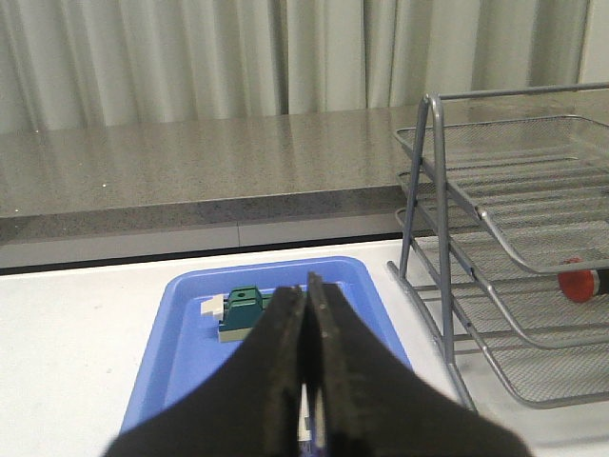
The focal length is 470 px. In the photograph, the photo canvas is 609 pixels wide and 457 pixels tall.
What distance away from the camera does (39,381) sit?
508mm

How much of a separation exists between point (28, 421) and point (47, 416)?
0.017 m

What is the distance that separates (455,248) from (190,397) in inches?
15.93

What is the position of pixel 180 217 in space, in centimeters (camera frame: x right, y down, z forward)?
(-19.3, 1.6, 72.3)

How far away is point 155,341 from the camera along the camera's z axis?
0.512 metres

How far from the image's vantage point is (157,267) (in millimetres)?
722

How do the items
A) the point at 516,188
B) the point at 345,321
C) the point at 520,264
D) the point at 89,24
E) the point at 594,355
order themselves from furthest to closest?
the point at 89,24, the point at 516,188, the point at 594,355, the point at 520,264, the point at 345,321

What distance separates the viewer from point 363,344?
8.7cm

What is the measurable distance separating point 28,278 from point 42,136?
1.936 feet

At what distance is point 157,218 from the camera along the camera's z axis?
2.361ft

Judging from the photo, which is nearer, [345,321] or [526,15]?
[345,321]

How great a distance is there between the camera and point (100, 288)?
2.204 ft

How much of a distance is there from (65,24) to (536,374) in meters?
1.236

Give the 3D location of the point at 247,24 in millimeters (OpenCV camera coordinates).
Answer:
(-142, -454, 1164)

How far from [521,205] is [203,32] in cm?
90.9

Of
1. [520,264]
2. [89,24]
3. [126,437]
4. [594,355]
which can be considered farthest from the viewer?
[89,24]

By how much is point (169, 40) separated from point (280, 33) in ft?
0.897

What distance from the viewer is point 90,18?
1116 millimetres

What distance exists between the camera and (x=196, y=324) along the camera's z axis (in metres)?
0.579

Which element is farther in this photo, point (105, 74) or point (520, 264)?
point (105, 74)

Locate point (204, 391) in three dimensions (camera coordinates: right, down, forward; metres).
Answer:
(-0.016, 0.028, 0.072)

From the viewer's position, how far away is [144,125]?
4.046 feet

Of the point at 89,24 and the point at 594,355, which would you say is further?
the point at 89,24
